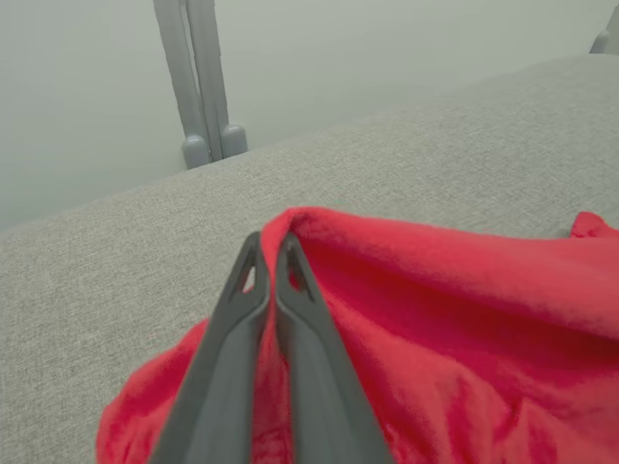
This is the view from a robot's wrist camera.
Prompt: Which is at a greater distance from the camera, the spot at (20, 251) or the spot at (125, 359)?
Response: The spot at (20, 251)

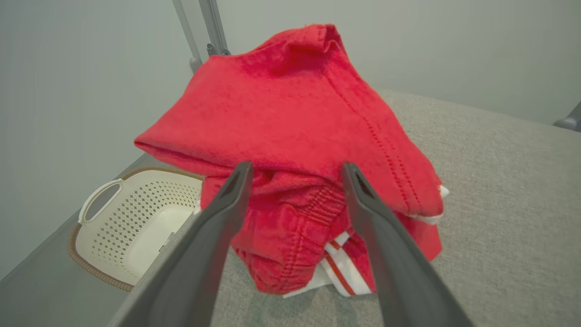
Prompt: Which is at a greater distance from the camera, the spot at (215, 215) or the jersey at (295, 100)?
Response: The jersey at (295, 100)

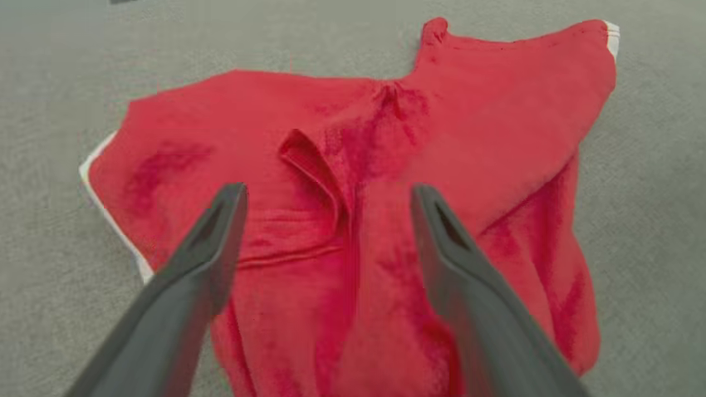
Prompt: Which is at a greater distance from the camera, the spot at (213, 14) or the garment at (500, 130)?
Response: The spot at (213, 14)

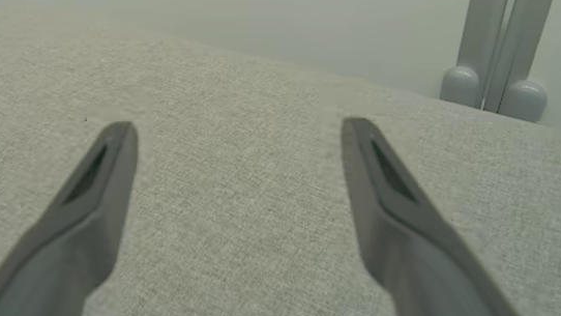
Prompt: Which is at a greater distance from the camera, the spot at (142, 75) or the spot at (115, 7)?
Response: The spot at (115, 7)

